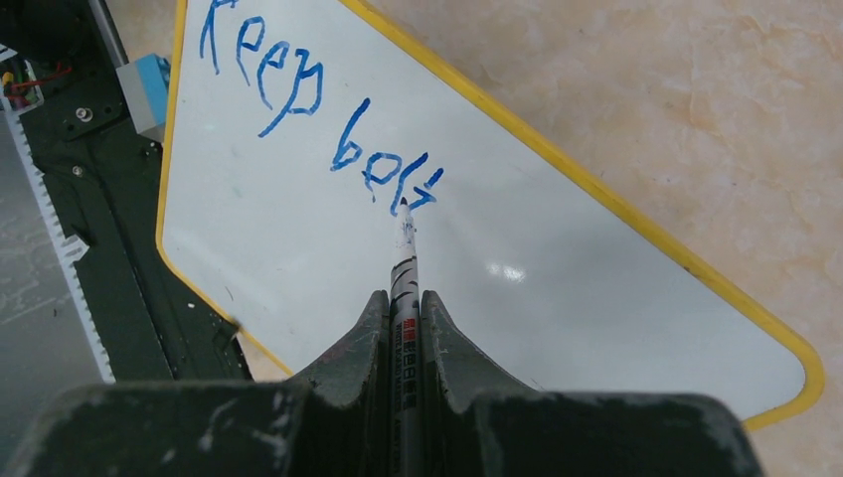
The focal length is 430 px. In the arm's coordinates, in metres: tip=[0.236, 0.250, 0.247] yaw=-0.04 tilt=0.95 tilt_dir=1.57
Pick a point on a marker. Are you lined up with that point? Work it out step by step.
Marker: pixel (405, 322)
Spot straight below the gripper: (430, 285)
Gap right in the picture ≈ 0.001 m
Gap up in the picture ≈ -0.004 m
Picture right, in the arm's axes = (cos(yaw), sin(yaw)) = (cos(-0.04), sin(-0.04)) = (0.999, -0.040)
Picture up, in the arm's axes = (-sin(yaw), cos(yaw)) = (0.040, 0.999)
Move = gap right × picture right + gap up × picture up = 0.001 × (0.999, -0.040) + (-0.004) × (0.040, 0.999) = (0.001, -0.004) m
Target = tip + move = (0.236, 0.250) + (0.001, -0.004) = (0.237, 0.246) m
Length of the move = √(0.001² + (-0.004)²) = 0.004 m
Lined up (within 0.02 m)? 0.004 < 0.02, so yes
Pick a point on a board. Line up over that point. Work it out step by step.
Board: pixel (329, 123)
Spot straight below the gripper: (430, 285)
Gap right in the picture ≈ -0.046 m
Gap up in the picture ≈ 0.086 m
Picture right, in the arm's axes = (cos(yaw), sin(yaw)) = (cos(-0.04), sin(-0.04)) = (0.999, -0.040)
Picture up, in the arm's axes = (-sin(yaw), cos(yaw)) = (0.040, 0.999)
Move = gap right × picture right + gap up × picture up = -0.046 × (0.999, -0.040) + 0.086 × (0.040, 0.999) = (-0.043, 0.088) m
Target = tip + move = (0.236, 0.250) + (-0.043, 0.088) = (0.193, 0.338) m
Length of the move = √((-0.043)² + 0.088²) = 0.098 m
Already lined up (within 0.02 m)? 0.098 ≥ 0.02, so no
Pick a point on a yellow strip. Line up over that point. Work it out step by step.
Yellow strip: pixel (417, 50)
Spot straight below the gripper: (430, 285)
Gap right in the picture ≈ 0.001 m
Gap up in the picture ≈ 0.103 m
Picture right, in the arm's axes = (cos(yaw), sin(yaw)) = (cos(-0.04), sin(-0.04)) = (0.999, -0.040)
Picture up, in the arm's axes = (-sin(yaw), cos(yaw)) = (0.040, 0.999)
Move = gap right × picture right + gap up × picture up = 0.001 × (0.999, -0.040) + 0.103 × (0.040, 0.999) = (0.005, 0.103) m
Target = tip + move = (0.236, 0.250) + (0.005, 0.103) = (0.241, 0.353) m
Length of the move = √(0.005² + 0.103²) = 0.103 m
Already lined up (within 0.02 m)? 0.103 ≥ 0.02, so no
